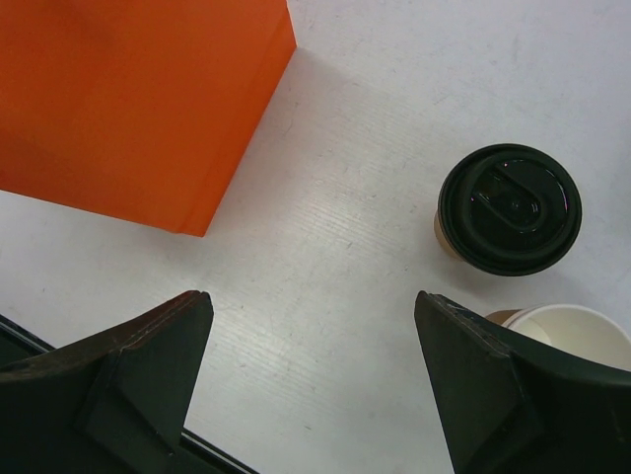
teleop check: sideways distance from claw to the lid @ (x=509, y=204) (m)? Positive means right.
0.127

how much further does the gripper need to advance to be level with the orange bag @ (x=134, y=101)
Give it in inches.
4.1

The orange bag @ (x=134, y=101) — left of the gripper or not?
yes

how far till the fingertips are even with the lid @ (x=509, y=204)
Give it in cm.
9.0

